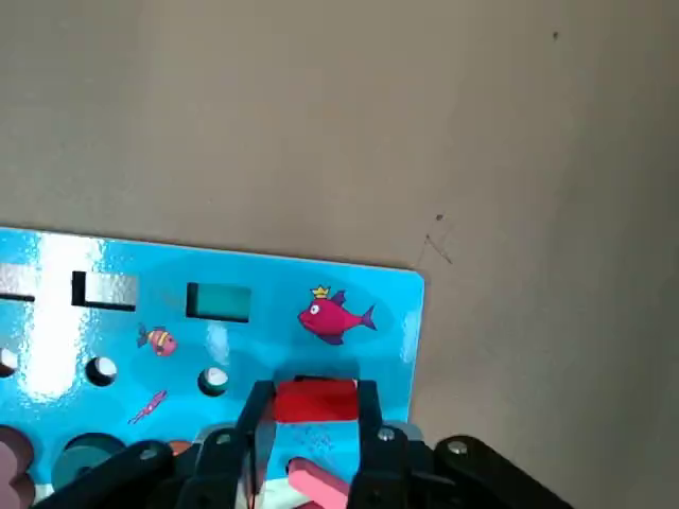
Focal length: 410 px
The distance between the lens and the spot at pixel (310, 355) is 17.8 centimeters.
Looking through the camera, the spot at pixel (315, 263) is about 17.3 centimeters away.
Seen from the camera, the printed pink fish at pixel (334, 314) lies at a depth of 17.6 centimeters.
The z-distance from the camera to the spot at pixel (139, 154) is 17.0 centimeters.
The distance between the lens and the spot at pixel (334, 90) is 16.9 centimeters.
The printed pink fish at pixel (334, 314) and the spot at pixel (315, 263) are 2.3 centimeters apart.
